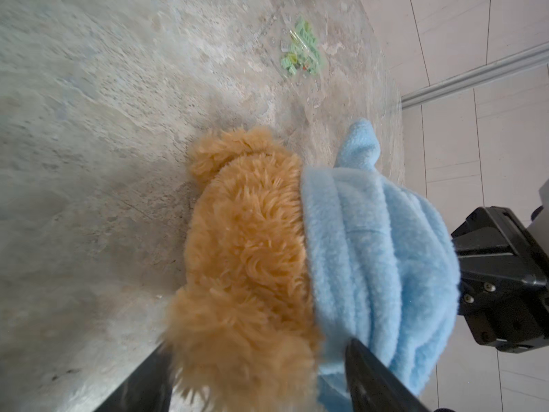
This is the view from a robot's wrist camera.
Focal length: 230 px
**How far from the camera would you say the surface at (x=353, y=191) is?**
about 0.105 meters

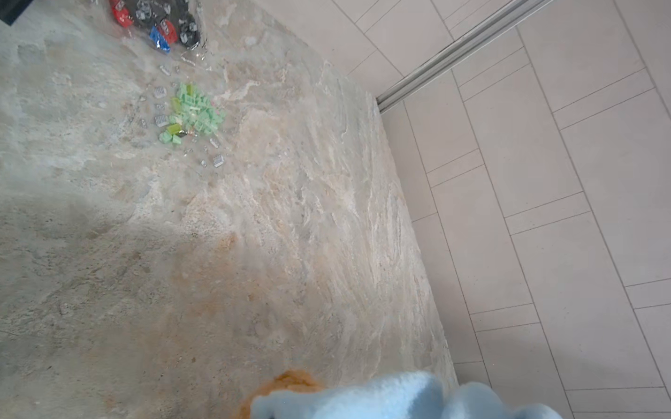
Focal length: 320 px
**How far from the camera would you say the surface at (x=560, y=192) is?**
about 0.713 meters

